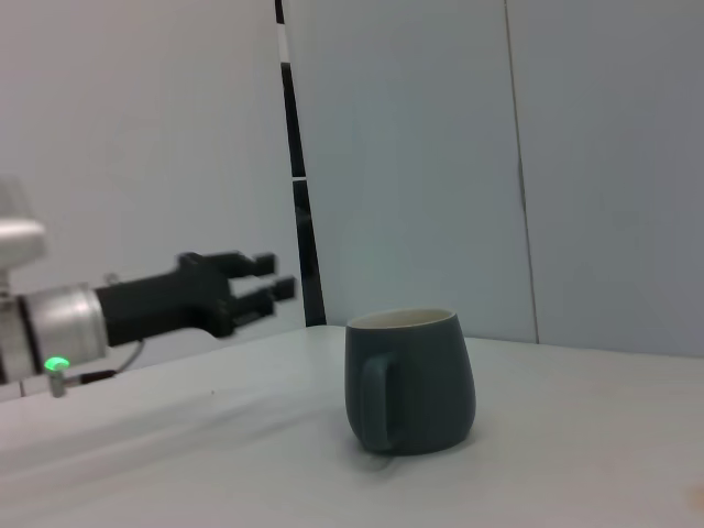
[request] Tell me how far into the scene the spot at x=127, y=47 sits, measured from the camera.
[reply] I'd say 84 cm.
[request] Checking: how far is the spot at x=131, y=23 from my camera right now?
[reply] Depth: 85 cm.
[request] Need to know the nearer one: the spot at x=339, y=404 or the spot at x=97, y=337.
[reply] That would be the spot at x=97, y=337.
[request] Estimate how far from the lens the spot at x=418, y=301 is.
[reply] Somewhere near 88 cm.
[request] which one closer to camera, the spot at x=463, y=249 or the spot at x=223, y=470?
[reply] The spot at x=223, y=470, it seems.
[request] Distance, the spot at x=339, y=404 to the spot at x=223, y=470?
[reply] Close to 15 cm.
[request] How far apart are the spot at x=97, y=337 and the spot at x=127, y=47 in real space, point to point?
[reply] I'd say 51 cm.
